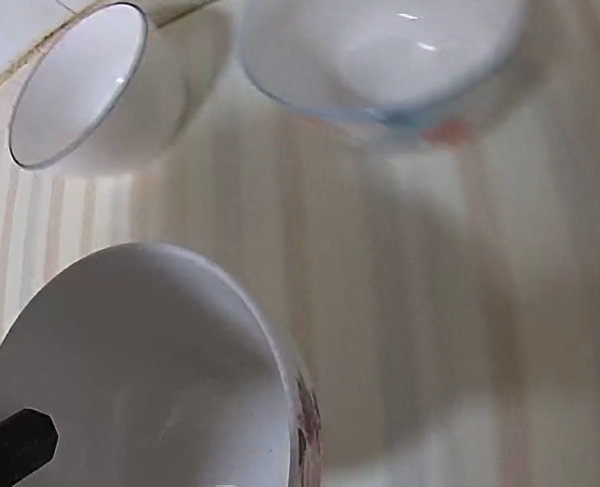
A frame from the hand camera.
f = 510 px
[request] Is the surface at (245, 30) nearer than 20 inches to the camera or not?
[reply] yes
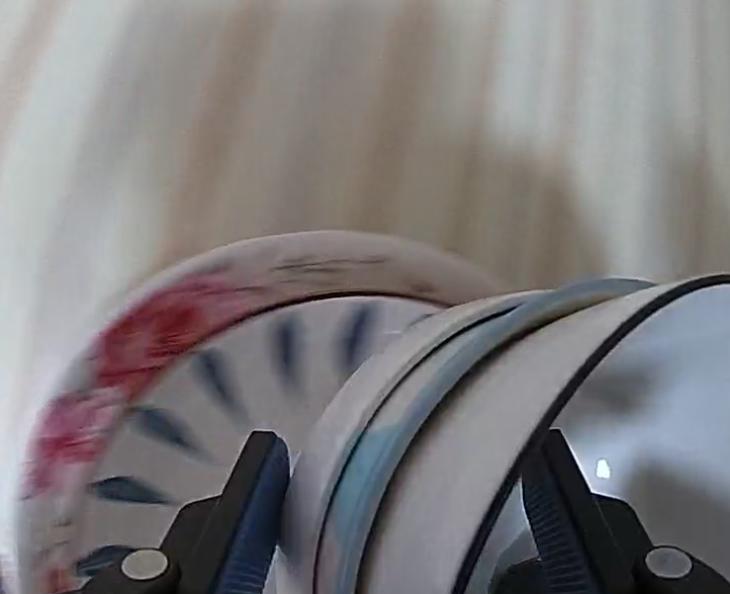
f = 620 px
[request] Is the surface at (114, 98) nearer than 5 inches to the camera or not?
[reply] no
